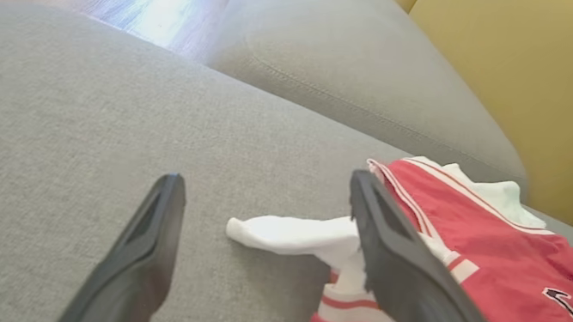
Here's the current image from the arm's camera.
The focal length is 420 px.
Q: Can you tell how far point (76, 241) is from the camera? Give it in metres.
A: 0.194 metres
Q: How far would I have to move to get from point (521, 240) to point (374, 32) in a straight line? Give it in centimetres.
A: 60.2 centimetres
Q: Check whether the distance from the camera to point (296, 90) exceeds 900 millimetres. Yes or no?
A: no
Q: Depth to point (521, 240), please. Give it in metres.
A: 0.364 metres
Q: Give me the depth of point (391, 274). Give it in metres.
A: 0.081 metres
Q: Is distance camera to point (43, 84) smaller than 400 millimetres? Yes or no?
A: yes
